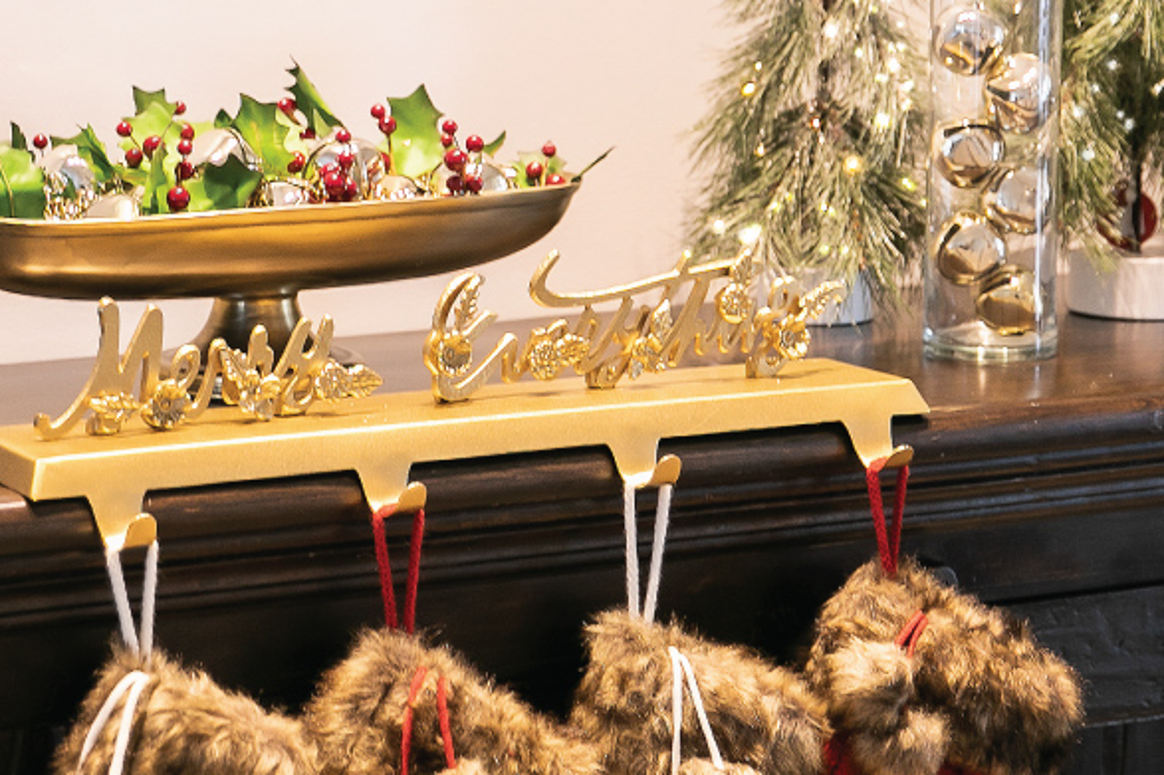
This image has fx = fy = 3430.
In this image, which is closer: the gold stocking holder near x=457, y=411 or the glass cylinder vase near x=992, y=175? Reply in plain English. The gold stocking holder is nearer the lens.
how far between the gold pedestal bowl near x=244, y=250 and the faux fur stocking cuff near x=940, y=684
Round it. Reply in plain English. Approximately 0.5 m.
Estimate the distance that separates the glass cylinder vase near x=992, y=175 and the gold stocking holder near x=457, y=411. Round it. Reply in plain English. Estimated: 0.5 m.
